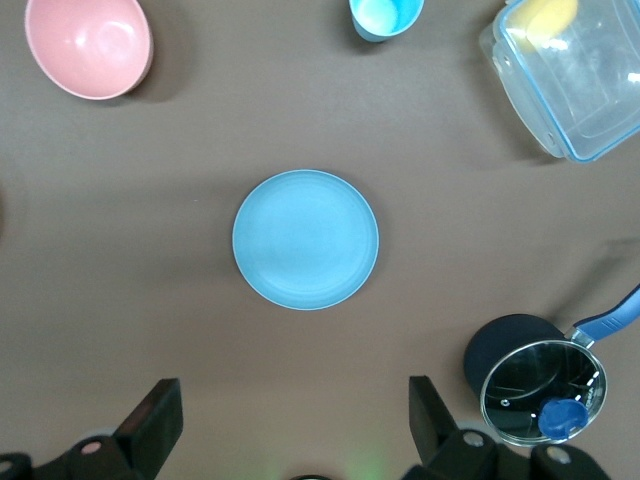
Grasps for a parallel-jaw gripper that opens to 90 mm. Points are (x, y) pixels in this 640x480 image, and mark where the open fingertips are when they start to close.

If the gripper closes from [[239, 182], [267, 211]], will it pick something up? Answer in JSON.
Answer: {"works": true}

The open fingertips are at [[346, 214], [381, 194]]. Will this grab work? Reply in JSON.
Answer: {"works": true}

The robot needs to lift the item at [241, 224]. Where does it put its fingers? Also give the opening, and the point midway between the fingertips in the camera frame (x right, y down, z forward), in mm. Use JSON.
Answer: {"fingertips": [[227, 227], [257, 232]], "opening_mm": 43, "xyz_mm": [-112, -16, 545]}

